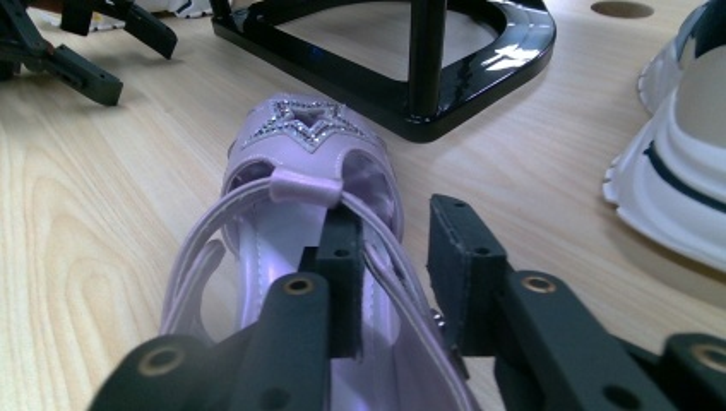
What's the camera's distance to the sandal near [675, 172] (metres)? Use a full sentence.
The z-distance from the camera to the sandal near [675, 172] is 0.131 m.
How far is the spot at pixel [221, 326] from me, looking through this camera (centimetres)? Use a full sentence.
The depth of the spot at pixel [221, 326] is 12.6 cm.
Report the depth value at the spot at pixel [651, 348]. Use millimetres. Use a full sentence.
In camera coordinates, the spot at pixel [651, 348] has a depth of 111 mm.
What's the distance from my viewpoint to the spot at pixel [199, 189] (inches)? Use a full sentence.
The spot at pixel [199, 189] is at a depth of 7.5 in.
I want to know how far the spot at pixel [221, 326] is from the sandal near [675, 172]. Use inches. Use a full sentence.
The estimated distance from the sandal near [675, 172] to the spot at pixel [221, 326] is 6.6 in.
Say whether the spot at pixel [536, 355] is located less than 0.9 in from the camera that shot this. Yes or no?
no
